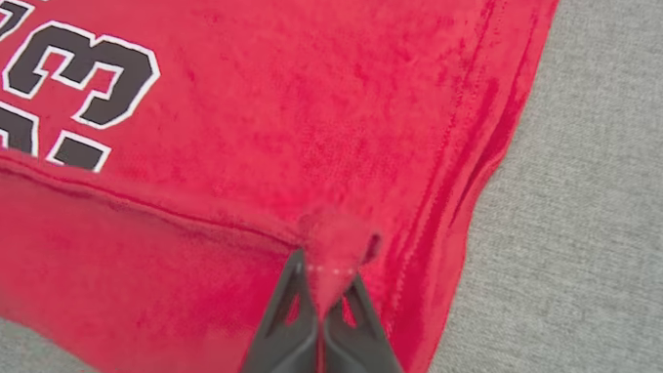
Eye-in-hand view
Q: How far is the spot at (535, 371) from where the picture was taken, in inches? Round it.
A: 6 in
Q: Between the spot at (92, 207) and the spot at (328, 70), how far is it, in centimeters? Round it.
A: 11 cm
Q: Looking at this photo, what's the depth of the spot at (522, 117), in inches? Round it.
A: 7 in
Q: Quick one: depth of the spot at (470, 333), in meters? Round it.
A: 0.16 m
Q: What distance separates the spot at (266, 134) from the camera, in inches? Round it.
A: 8 in
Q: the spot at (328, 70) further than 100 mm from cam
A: Yes
